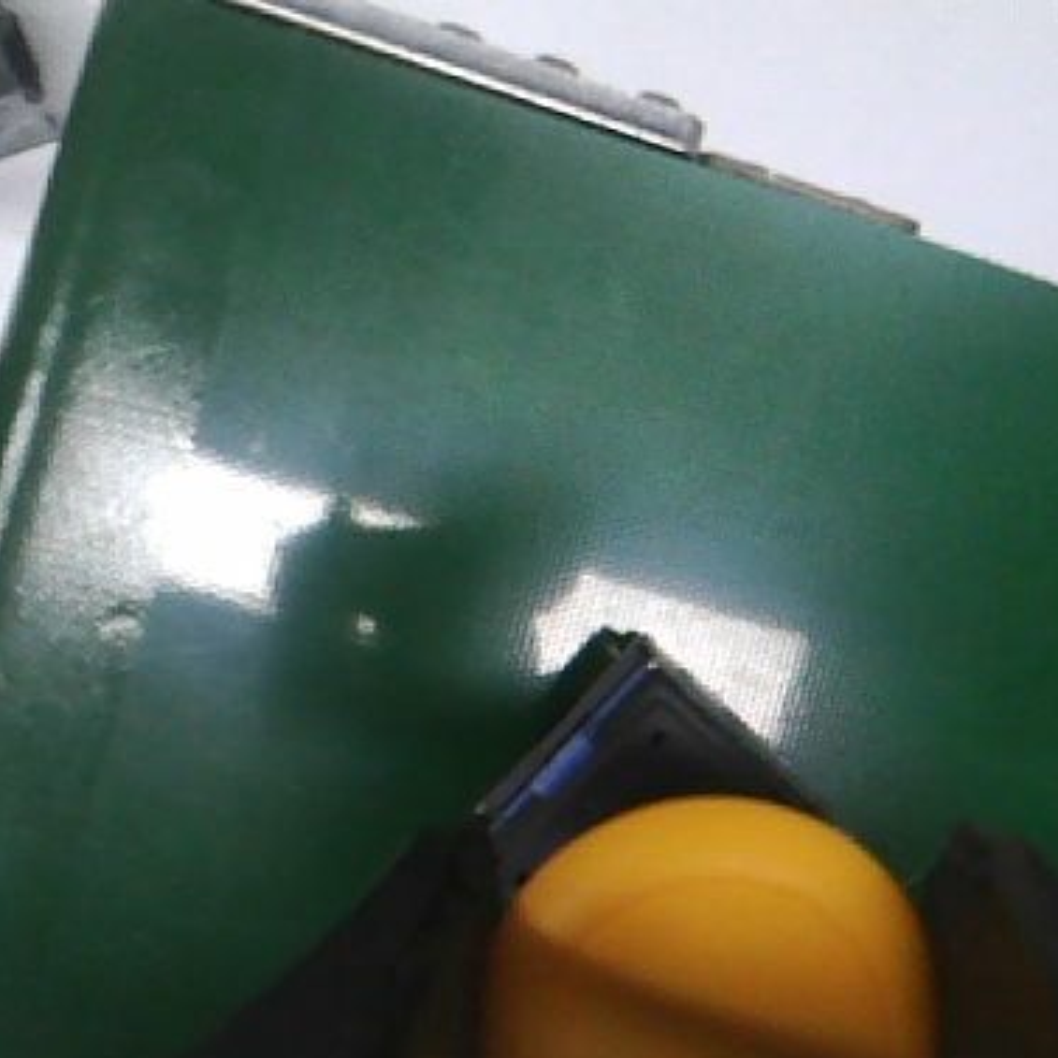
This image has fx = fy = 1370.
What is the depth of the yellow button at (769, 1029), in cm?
11.9
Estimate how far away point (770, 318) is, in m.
0.188
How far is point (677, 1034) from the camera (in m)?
0.118
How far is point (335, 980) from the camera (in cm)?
9.3
